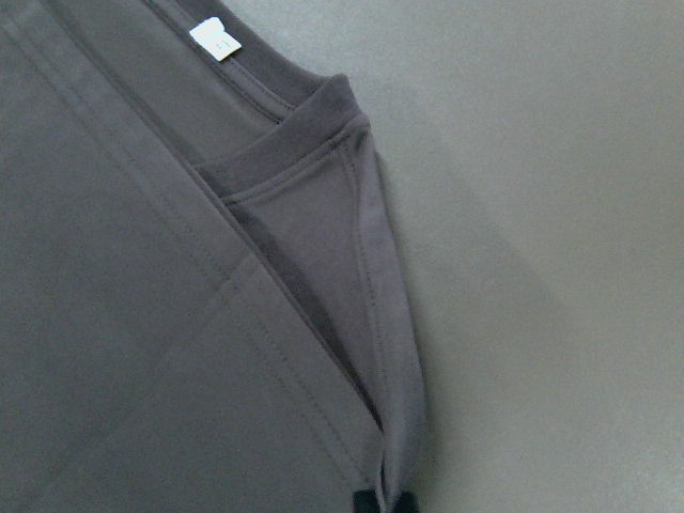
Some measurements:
(1) What is the distance between the camera and the spot at pixel (442, 350)? Round it.
Solution: 8 inches
(2) How far does the camera sit from the spot at pixel (72, 392)? Round it.
Solution: 8 inches
(3) 5 inches — is the spot at pixel (415, 273) closer than that to the camera? (yes/no)
Solution: no
(4) Nearer to camera: the spot at pixel (450, 314), or the spot at pixel (20, 153)?
Solution: the spot at pixel (450, 314)
(5) Compute the norm of the vector from the spot at pixel (415, 273) to the spot at pixel (102, 227). Round it.
Solution: 6 inches
(6) Straight-line distance, the spot at pixel (442, 350) to the spot at pixel (72, 392)? Round it.
Solution: 6 inches
